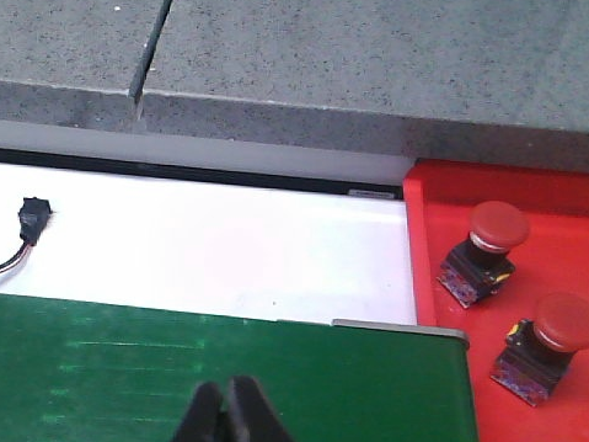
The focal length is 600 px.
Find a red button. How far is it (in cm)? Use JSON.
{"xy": [569, 325], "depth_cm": 34.7}
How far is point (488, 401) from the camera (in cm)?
39.9
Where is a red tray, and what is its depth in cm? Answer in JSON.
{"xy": [563, 440], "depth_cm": 38.4}
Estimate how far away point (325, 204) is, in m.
0.508
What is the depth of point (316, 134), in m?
0.456
